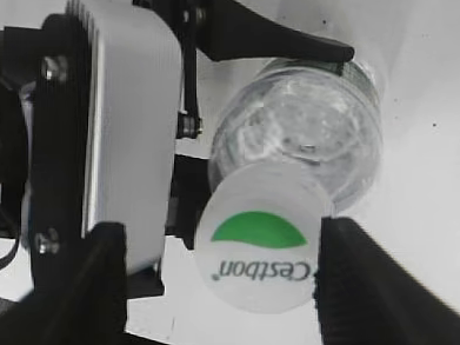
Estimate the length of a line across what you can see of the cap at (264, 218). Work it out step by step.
Actual size ≈ 3.6 cm
Edges: (244, 309), (277, 161)
Apparent size = √((277 - 244)² + (309 - 161)²) = 152 px
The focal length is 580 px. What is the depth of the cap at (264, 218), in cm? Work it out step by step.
Distance from the camera = focal length × actual size / apparent size = 580 × 3.6 / 152 = 13.7 cm
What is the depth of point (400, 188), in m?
0.299
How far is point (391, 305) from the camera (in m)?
0.084
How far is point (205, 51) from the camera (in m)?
0.220
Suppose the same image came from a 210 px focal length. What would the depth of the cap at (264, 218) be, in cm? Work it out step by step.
Distance from the camera = focal length × actual size / apparent size = 210 × 3.6 / 152 = 5.0 cm
